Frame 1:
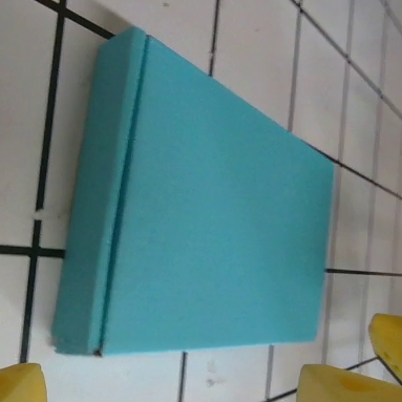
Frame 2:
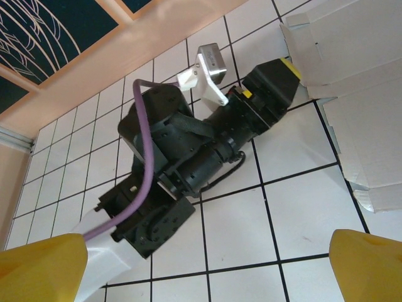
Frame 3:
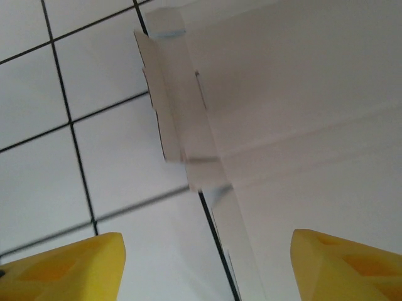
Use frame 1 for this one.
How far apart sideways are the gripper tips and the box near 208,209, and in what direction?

0.019 metres right

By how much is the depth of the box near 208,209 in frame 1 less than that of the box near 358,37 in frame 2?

0.154 metres

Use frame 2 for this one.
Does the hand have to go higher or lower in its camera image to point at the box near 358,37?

up

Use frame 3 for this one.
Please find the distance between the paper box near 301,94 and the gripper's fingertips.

about 0.175 metres

